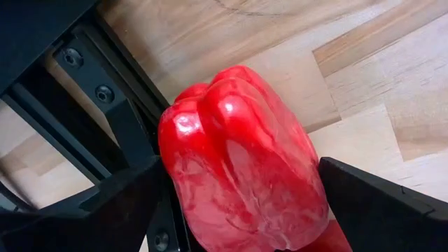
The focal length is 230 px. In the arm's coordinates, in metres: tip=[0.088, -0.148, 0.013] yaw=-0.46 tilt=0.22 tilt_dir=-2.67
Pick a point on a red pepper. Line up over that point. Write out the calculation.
Red pepper: at (241, 164)
Spot straight below the gripper: (246, 167)
Gap right in the picture ≈ -0.001 m
Gap up in the picture ≈ 0.016 m
Picture right, in the arm's axes = (cos(yaw), sin(yaw)) = (cos(-0.46), sin(-0.46)) = (0.896, -0.444)
Picture up, in the arm's axes = (-sin(yaw), cos(yaw)) = (0.444, 0.896)
Move = gap right * picture right + gap up * picture up = -0.001 * (0.896, -0.444) + 0.016 * (0.444, 0.896) = (0.006, 0.015) m
New position = tip + move = (0.088, -0.148) + (0.006, 0.015) = (0.094, -0.133) m
Distance to move = sqrt(0.006^2 + 0.015^2) = 0.016 m
Lined up before the move (within 0.02 m)? 0.016 < 0.02, so yes
